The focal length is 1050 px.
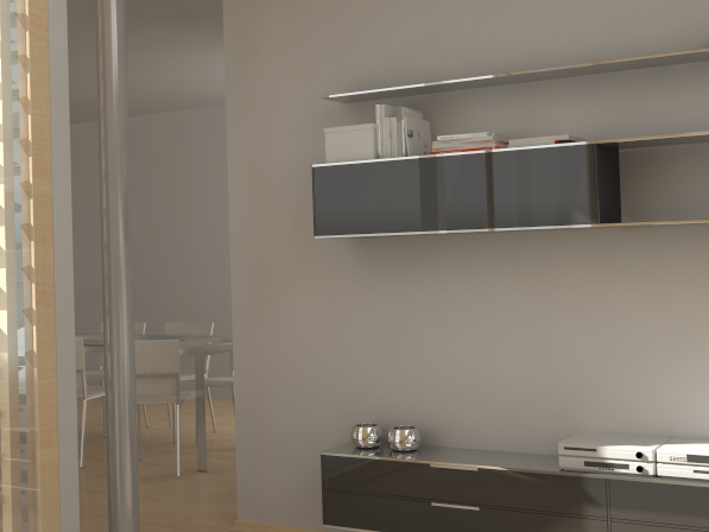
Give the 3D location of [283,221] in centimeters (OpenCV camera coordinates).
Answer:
(-33, -21, 483)

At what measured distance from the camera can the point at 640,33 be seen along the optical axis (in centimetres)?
403

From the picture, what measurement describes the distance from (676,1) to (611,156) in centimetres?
62

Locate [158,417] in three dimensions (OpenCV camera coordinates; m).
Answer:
(-1.61, 1.24, 8.61)

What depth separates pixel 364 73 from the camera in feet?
15.1

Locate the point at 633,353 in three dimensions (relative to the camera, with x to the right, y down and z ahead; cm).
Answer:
(106, 33, 408)

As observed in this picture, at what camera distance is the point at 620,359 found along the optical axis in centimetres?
410

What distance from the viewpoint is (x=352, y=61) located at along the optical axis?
15.2 ft

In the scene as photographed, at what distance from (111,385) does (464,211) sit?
61.2 inches

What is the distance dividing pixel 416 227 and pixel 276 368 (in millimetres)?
1115

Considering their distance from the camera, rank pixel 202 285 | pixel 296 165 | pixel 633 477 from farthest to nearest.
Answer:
1. pixel 202 285
2. pixel 296 165
3. pixel 633 477

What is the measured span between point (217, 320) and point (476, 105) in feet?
18.9

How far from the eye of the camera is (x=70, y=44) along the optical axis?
6707 mm

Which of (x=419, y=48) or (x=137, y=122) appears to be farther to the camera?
(x=137, y=122)

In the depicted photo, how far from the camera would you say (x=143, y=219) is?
1013 cm

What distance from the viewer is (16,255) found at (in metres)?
3.75

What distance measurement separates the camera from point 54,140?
12.8ft

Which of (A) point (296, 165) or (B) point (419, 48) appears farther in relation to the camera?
(A) point (296, 165)

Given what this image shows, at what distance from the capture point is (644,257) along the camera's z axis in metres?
4.05

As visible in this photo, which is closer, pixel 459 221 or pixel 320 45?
pixel 459 221

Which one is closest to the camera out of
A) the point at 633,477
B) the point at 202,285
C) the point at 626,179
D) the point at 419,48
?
the point at 633,477

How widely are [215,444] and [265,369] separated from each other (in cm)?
255

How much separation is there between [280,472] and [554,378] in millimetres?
1390
